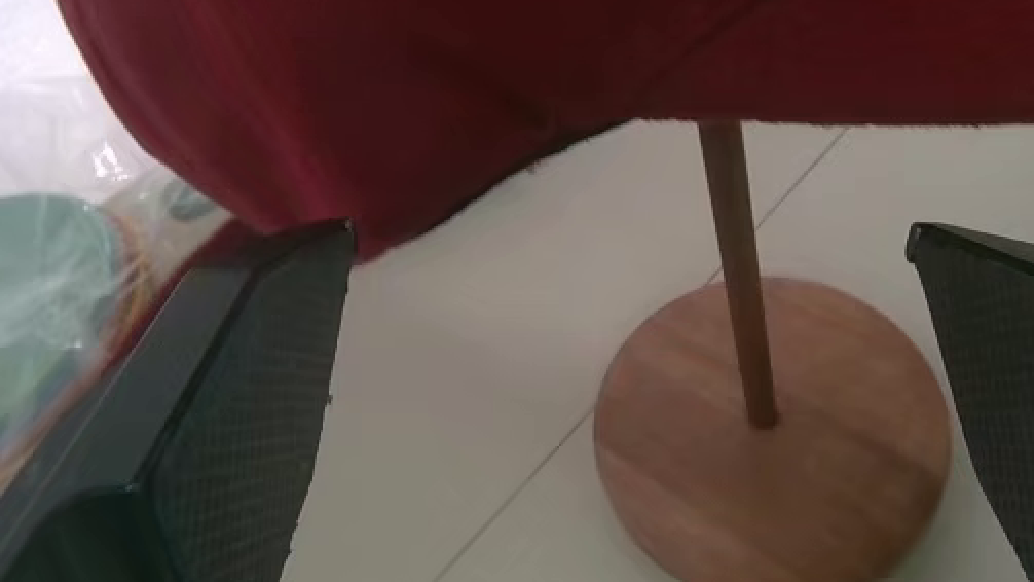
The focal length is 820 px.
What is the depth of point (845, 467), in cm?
29.9
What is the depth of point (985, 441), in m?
0.089
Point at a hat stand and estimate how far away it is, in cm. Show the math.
Position in the image: (776, 424)
Endpoints: (608, 497), (857, 301)
Size in pixels = √((857 − 608)² + (497 − 301)²) = 317 px
Actual size ≈ 13.2 cm
Distance from the camera = focal length × actual size ÷ size in pixels = 820 × 13.2 ÷ 317 = 34.1 cm
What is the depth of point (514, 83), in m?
0.096
